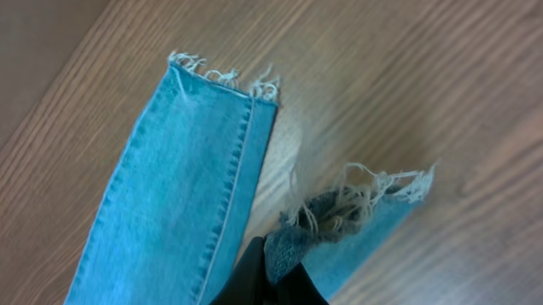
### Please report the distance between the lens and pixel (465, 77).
about 0.231 m

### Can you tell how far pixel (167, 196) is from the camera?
about 0.285 m

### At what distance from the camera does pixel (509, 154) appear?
about 0.227 m

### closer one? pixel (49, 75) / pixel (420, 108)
pixel (420, 108)

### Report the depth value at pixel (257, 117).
about 0.263 m

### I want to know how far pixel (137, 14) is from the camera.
about 0.285 m

